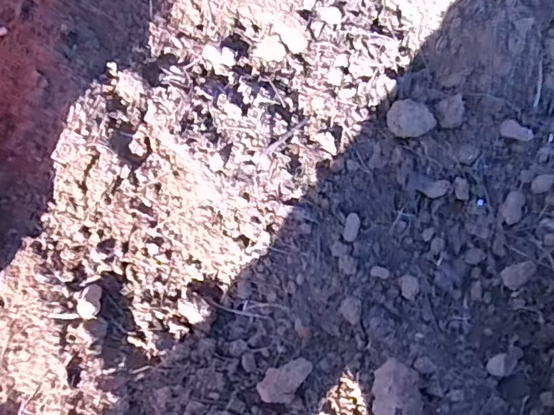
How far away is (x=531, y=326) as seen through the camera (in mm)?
436

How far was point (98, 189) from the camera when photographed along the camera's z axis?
0.472 m

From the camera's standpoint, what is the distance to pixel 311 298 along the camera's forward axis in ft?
1.434

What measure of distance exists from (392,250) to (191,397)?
0.211 meters

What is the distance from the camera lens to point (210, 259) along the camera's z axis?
459 mm

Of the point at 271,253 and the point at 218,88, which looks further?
the point at 218,88

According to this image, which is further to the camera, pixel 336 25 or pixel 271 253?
pixel 336 25

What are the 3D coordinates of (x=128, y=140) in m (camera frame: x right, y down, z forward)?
(-0.141, -0.064, 0.490)

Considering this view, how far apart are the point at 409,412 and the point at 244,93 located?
1.052 feet

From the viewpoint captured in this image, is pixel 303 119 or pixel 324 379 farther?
pixel 303 119

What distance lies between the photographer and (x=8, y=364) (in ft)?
1.436

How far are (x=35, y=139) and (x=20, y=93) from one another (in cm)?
5.6

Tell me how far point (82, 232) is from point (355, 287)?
0.829 feet

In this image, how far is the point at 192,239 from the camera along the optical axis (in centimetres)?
46.6

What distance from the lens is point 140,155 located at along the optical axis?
0.489m

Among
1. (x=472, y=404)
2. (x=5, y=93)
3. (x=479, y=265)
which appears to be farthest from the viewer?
(x=5, y=93)

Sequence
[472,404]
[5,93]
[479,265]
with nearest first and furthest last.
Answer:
[472,404]
[479,265]
[5,93]

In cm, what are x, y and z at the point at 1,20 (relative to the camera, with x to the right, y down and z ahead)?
(-28.2, -19.2, 53.0)

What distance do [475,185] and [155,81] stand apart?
1.074 ft

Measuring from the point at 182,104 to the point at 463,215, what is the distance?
287 mm

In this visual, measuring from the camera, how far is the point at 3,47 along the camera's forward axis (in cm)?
52.5

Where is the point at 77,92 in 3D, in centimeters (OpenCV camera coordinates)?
(-18.8, -10.9, 48.5)

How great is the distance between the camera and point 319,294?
0.438 metres
